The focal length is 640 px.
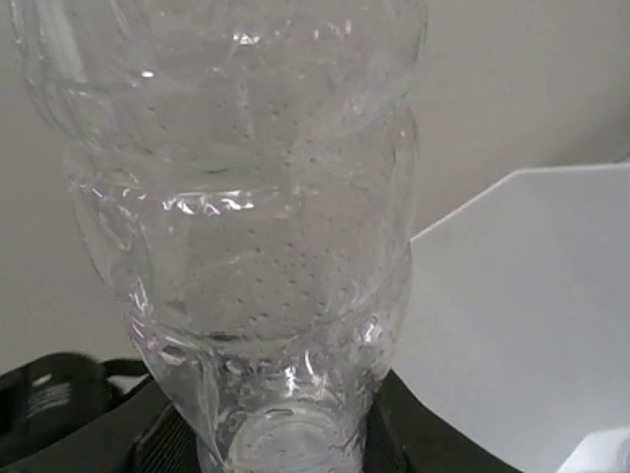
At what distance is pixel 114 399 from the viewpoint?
0.385 meters

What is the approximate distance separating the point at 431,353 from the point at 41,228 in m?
0.411

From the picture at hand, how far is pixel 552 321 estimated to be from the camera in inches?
16.99

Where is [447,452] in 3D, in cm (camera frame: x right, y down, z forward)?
(1.8, 3.0, 8.6)

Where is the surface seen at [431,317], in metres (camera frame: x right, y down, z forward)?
(0.074, 0.052, 0.404)

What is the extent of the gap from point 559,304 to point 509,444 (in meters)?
0.119

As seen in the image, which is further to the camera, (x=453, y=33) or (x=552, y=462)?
(x=453, y=33)

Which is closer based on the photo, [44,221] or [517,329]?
[517,329]

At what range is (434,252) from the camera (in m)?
0.397

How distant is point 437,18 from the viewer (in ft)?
2.002

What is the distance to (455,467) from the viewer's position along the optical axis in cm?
8.0

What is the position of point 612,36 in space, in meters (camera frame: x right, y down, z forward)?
(0.308, -0.205, 0.674)

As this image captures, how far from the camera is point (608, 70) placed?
69.7 centimetres

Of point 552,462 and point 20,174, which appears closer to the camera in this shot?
point 552,462

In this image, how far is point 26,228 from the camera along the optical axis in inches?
24.14

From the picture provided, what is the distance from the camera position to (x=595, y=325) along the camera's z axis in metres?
0.425

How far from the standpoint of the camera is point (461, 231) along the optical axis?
39.5 cm

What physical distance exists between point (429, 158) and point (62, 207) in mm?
381

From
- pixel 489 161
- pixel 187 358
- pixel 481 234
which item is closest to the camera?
pixel 187 358

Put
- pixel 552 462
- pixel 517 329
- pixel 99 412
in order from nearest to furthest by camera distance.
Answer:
pixel 99 412 → pixel 517 329 → pixel 552 462

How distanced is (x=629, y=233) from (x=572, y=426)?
183mm

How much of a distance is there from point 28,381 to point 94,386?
40 mm
